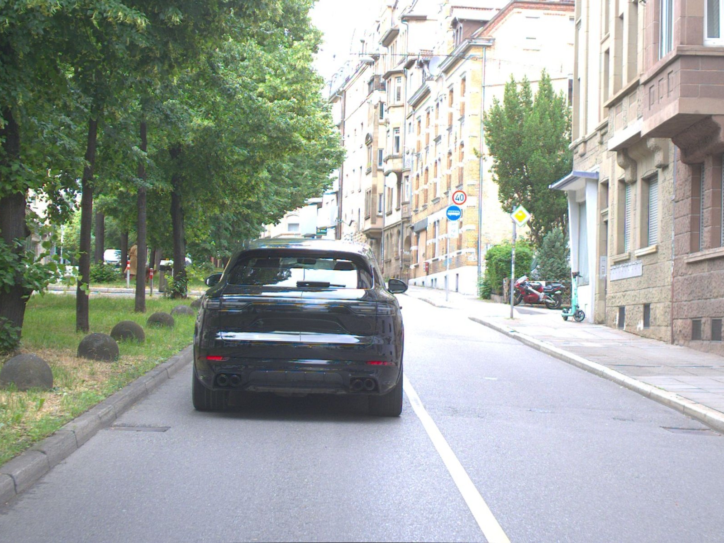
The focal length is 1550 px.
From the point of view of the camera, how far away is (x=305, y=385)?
13358 millimetres

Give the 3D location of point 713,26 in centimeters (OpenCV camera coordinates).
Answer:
(566, -391, 2501)

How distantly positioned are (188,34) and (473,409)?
5.48 meters

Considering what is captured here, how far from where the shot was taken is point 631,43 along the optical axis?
3288 centimetres

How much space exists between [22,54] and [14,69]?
2.63 feet

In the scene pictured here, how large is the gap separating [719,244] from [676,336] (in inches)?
141

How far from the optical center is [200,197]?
3875 cm

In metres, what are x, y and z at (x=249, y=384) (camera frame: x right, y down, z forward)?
(-1.02, 1.02, 14.09)

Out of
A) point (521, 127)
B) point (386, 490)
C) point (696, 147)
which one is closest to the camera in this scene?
point (386, 490)

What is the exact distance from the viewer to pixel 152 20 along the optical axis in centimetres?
1613

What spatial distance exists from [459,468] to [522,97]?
52.2 meters

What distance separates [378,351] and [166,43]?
5305 mm

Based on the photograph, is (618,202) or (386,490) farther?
(618,202)

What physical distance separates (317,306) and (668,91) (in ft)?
50.1

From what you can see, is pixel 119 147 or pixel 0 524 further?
pixel 119 147

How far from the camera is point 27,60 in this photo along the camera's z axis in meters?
16.6

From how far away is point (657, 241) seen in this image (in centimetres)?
3233

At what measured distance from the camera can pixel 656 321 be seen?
105 ft

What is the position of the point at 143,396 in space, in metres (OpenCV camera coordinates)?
(-2.12, 1.21, 15.04)

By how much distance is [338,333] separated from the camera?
523 inches

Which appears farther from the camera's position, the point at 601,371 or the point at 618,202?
the point at 618,202

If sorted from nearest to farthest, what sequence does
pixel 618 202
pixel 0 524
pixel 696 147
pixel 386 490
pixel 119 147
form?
pixel 0 524 < pixel 386 490 < pixel 119 147 < pixel 696 147 < pixel 618 202

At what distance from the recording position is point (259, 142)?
36.9 meters
